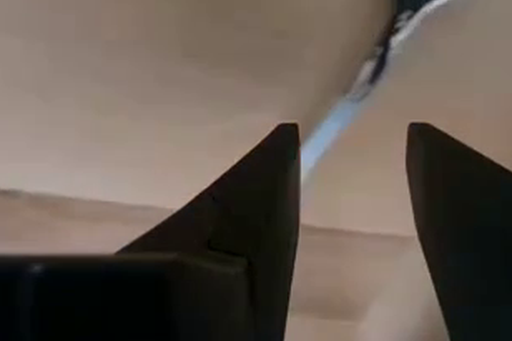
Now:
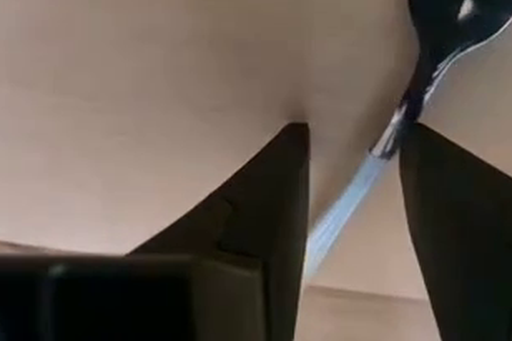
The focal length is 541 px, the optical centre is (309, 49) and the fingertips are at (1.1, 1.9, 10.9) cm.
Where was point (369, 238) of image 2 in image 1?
[339, 174]
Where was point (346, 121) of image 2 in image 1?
[322, 65]
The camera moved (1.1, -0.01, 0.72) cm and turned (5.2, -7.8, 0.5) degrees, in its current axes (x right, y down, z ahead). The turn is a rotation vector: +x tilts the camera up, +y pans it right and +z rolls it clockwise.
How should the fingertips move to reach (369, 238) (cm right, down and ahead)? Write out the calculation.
Same point in image 1: (339, 174)
Lens distortion: small
With the camera's turn undone = (339, 174) rotated by (-5.2, 7.8, -0.5) degrees = (417, 229)
Disparity in x = 417 - 369 = 48 px
Pixels from centre = 417 - 309 = 108 px
Depth = (focal length * move right - pixels from centre * move ahead) / disparity = (541 * 1.1 - 108 * 0.72) / 48 = (595.1 - 77.76) / 48 = 517.34 / 48 = 10.8 cm
Right of the camera = (x - centre x) * depth / focal length = (369 - 309) * 10.8 / 541 = 1.2 cm
Down from the camera = (y - centre y) * depth / focal length = (238 - 49) * 10.8 / 541 = 3.8 cm
Offset = (right, down, depth) - fingertips = (1.2, 3.8, 10.8) - (1.1, 1.9, 10.9) = (0.1, 1.9, -0.1) cm
Between the fingers? maybe
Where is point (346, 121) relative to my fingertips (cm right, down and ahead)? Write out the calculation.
Same point in image 1: (322, 65)
Lens distortion: small
With the camera's turn undone = (322, 65) rotated by (-5.2, 7.8, -0.5) degrees = (397, 115)
Disparity in x = 397 - 346 = 51 px
Pixels from centre = 397 - 309 = 88 px
Depth = (focal length * move right - pixels from centre * move ahead) / disparity = (541 * 1.1 - 88 * 0.72) / 51 = (595.1 - 63.36) / 51 = 531.74 / 51 = 10.4 cm
Right of the camera = (x - centre x) * depth / focal length = (346 - 309) * 10.4 / 541 = 0.7 cm
Down from the camera = (y - centre y) * depth / focal length = (121 - 49) * 10.4 / 541 = 1.4 cm
Offset = (right, down, depth) - fingertips = (0.7, 1.4, 10.4) - (1.1, 1.9, 10.9) = (-0.4, -0.5, -0.5) cm
Between the fingers? yes
